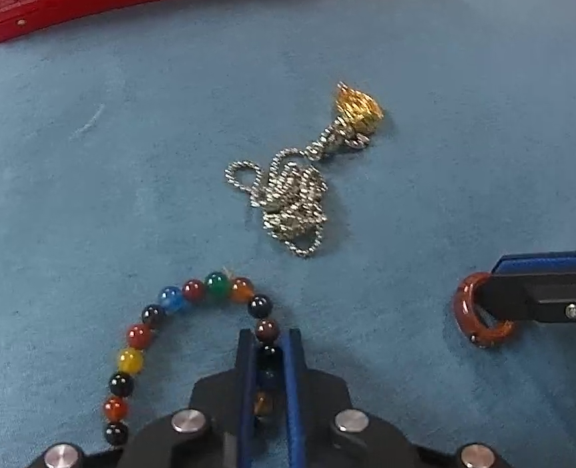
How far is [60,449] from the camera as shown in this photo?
63mm

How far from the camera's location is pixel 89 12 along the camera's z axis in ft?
0.63

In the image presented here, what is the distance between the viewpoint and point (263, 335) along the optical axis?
0.409 ft

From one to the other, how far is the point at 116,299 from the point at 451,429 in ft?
0.40

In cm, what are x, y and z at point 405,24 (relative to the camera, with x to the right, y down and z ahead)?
(7.7, -13.5, 23.3)

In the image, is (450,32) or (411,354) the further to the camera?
(450,32)

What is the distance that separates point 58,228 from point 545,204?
0.730 ft

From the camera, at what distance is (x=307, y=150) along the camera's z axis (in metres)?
0.16

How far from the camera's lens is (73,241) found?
131 mm

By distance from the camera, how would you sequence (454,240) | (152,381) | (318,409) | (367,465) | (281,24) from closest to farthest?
(367,465) → (318,409) → (152,381) → (454,240) → (281,24)

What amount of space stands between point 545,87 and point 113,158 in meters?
0.28

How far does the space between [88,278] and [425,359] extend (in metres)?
0.12

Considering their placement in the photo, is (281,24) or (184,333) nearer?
(184,333)

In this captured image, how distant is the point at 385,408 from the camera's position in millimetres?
124

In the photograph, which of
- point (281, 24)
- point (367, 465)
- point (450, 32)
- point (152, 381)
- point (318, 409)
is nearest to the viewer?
point (367, 465)

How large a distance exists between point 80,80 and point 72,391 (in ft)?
0.46

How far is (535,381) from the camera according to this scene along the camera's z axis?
13.6 centimetres

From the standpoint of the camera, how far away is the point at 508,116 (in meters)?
0.21

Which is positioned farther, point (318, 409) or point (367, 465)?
point (318, 409)

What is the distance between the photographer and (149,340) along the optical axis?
0.395ft

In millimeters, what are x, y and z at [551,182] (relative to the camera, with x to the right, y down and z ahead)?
(145, -29, 191)

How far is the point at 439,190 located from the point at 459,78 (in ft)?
0.30

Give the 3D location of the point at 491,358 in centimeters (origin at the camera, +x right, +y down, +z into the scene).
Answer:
(7.9, 4.7, 13.8)
